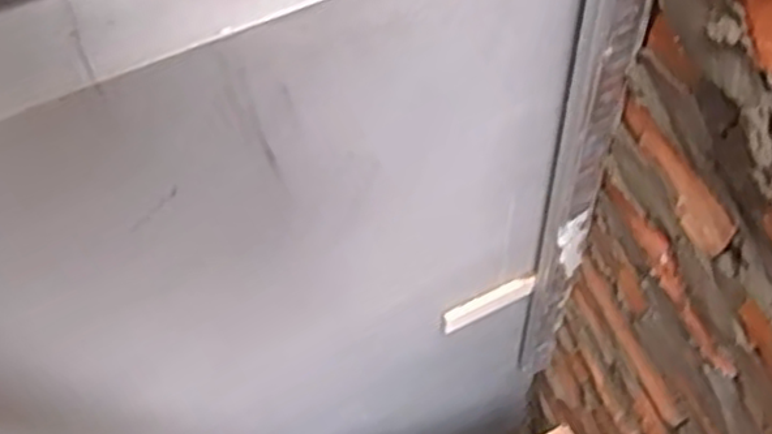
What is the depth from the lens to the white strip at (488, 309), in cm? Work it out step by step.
Edge pixels: (442, 326), (535, 280)
Actual span parallel to the image plane ≈ 10.7 cm
Span in the image = √((535 - 442)² + (326 - 280)²) = 104 px
Focal length ≈ 830 px
Depth = focal length × actual span / span in the image = 830 × 10.7 / 104 = 85.4 cm
